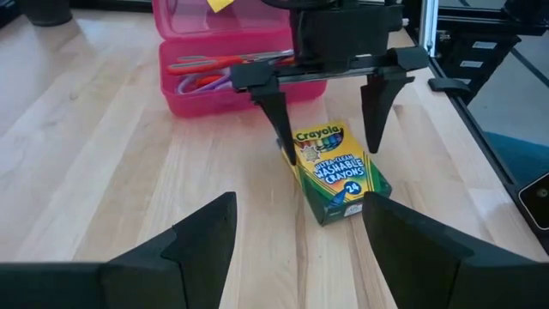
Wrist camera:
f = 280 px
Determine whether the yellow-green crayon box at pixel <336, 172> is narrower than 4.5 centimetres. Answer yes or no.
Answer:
no
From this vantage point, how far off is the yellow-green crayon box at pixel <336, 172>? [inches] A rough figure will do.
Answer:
about 11 inches
